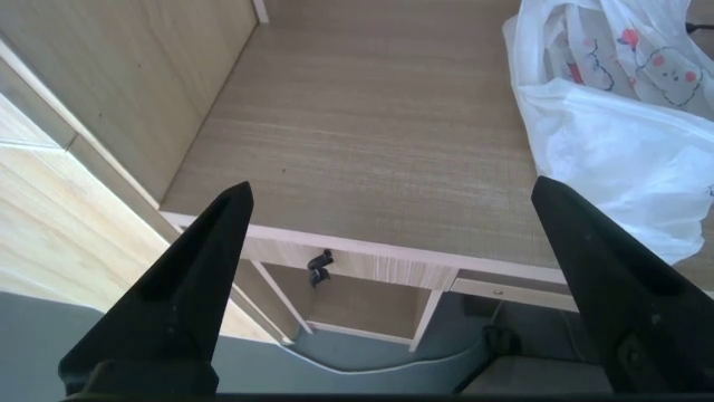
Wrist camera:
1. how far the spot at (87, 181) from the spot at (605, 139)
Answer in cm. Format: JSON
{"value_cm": 44.2}
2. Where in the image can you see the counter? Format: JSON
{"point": [368, 112]}
